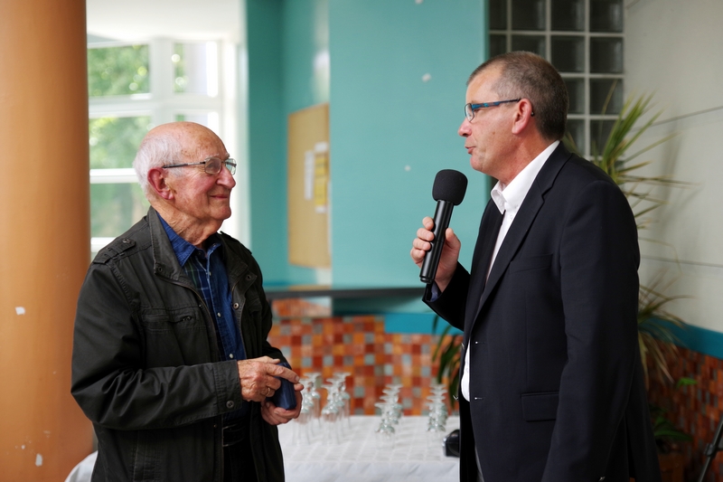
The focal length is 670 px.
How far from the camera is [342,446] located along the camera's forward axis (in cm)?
227

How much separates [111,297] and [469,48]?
2.93m

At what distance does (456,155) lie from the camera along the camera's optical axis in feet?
12.9

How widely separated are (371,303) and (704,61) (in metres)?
2.17

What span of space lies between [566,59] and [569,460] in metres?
3.36

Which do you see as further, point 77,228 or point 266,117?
point 266,117

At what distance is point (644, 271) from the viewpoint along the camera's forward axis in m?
3.83

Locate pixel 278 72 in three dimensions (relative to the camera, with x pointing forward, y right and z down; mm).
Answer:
(5707, -703, -1429)

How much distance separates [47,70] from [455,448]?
1.82 metres

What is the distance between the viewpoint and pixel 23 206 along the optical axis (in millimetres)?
2201

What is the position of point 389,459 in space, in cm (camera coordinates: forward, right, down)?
(214, 9, 70)

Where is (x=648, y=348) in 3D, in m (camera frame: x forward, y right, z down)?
(3.42, 1.46, 0.55)

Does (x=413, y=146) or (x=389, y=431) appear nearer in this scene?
(x=389, y=431)

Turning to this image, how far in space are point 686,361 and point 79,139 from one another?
9.67 feet

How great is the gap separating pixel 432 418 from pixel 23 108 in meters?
1.69

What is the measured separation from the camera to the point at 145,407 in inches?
57.7

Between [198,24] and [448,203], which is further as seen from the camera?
[198,24]

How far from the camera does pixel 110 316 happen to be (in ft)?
4.84

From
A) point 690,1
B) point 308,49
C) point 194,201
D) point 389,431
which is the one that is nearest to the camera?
point 194,201

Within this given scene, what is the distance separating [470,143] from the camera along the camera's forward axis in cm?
164

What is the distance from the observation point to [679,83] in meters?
3.42

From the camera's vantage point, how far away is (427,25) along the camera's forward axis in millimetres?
3941

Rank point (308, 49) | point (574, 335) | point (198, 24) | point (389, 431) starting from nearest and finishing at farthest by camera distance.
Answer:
point (574, 335) < point (389, 431) < point (308, 49) < point (198, 24)
